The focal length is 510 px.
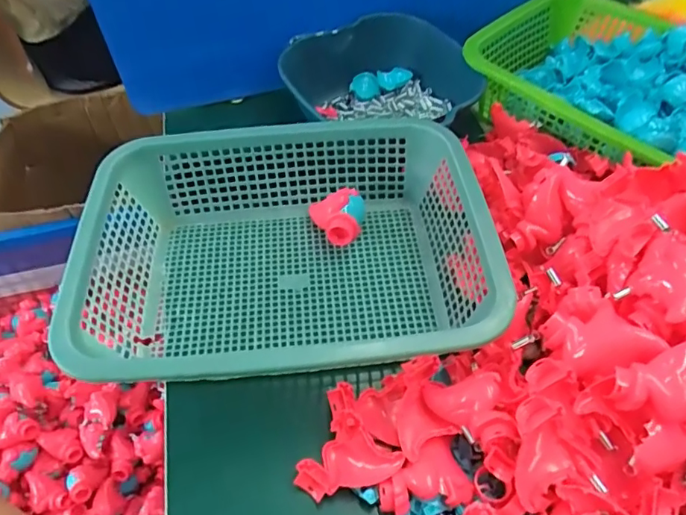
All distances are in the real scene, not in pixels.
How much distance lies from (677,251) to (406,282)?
234 millimetres

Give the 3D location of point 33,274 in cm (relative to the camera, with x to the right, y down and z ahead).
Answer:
(-60.5, 3.3, 100.5)

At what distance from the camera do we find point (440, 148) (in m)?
0.511

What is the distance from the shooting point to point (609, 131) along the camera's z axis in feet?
1.784

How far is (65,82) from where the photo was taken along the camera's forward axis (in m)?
1.243

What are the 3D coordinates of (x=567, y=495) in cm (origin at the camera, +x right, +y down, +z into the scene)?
(14.7, 15.6, 33.7)

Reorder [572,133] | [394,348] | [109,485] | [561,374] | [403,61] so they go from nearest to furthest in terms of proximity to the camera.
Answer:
1. [561,374]
2. [394,348]
3. [572,133]
4. [403,61]
5. [109,485]

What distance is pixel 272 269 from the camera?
0.529 meters

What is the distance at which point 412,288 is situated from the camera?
50.9 centimetres

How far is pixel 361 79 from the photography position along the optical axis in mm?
686

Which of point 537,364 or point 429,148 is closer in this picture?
point 537,364

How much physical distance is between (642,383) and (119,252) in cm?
43.3

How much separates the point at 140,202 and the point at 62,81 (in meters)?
0.934

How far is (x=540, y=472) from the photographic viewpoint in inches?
13.59

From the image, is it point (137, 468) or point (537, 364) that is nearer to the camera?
point (537, 364)

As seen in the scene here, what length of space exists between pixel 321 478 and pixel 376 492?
0.044 metres

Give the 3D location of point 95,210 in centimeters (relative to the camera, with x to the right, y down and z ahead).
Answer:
(-23.0, -4.3, 47.5)

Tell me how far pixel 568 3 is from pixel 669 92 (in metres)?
0.211

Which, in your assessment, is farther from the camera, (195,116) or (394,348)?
(195,116)

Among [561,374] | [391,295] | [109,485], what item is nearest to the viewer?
[561,374]

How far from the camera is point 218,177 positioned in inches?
21.29

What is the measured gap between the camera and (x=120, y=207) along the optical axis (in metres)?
0.492

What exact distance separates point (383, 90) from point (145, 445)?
66.8cm
